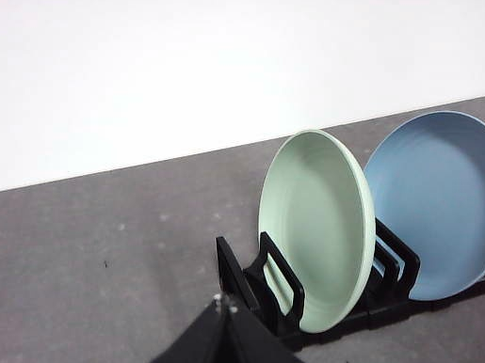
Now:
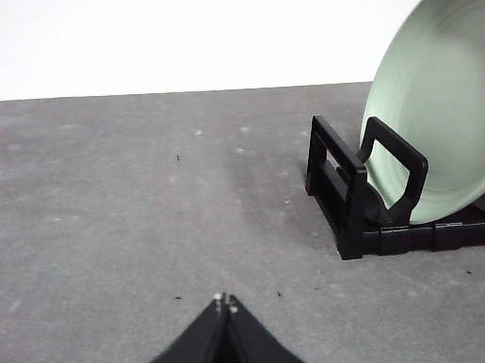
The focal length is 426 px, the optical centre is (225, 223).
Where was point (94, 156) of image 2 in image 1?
[26, 273]
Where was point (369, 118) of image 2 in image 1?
[261, 232]
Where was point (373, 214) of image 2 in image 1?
[272, 320]
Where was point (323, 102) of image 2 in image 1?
[231, 172]
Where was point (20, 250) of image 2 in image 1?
out of view
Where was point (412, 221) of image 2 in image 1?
[301, 328]
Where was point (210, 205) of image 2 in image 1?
[140, 321]
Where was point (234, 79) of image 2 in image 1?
[148, 153]
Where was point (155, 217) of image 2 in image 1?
[93, 344]
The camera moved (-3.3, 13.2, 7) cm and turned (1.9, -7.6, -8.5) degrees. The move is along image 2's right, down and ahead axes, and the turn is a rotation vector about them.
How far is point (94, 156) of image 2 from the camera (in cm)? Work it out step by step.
In image 1: (26, 273)
Lens distortion: small
With the camera's turn undone = (26, 273) rotated by (-1.9, 7.6, 8.5) degrees = (85, 260)
Disparity in y = 260 - 156 = 104 px
Pixels from centre = 260 - 223 = 37 px
Depth = (focal length * move down - pixels from centre * move ahead) / disparity = (426 * 13.2 - 37 * 7) / 104 = (5623.2 - 259) / 104 = 5364.2 / 104 = 51.6 cm
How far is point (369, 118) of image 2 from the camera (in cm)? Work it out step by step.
In image 1: (261, 232)
Lens distortion: small
With the camera's turn undone = (261, 232) rotated by (-1.9, 7.6, 8.5) degrees = (316, 256)
Disparity in y = 256 - 118 = 138 px
Pixels from centre = 256 - 223 = 33 px
Depth = (focal length * move down - pixels from centre * move ahead) / disparity = (426 * 13.2 - 33 * 7) / 138 = (5623.2 - 231) / 138 = 5392.2 / 138 = 39.1 cm
